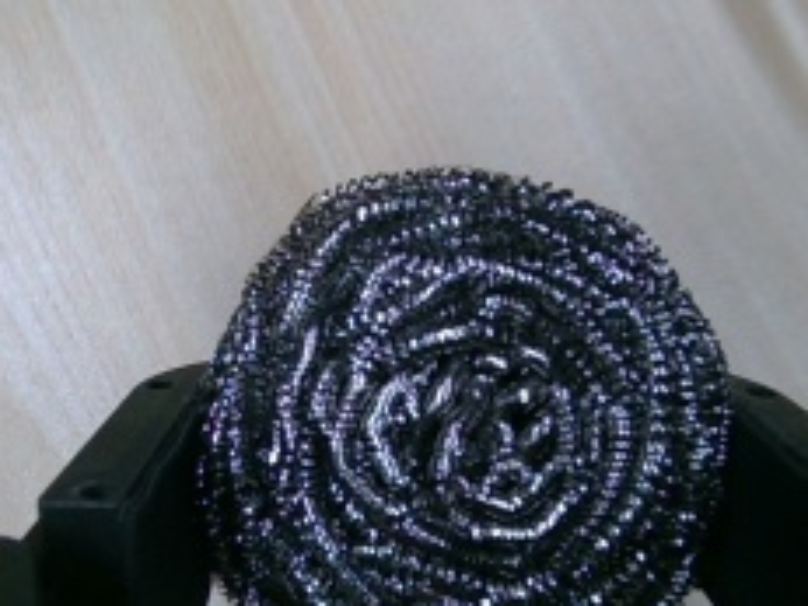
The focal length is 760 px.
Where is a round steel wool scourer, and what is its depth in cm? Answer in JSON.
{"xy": [470, 418], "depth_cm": 6.3}
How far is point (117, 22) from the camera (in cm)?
13.8
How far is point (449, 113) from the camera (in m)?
0.136
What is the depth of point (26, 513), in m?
0.131
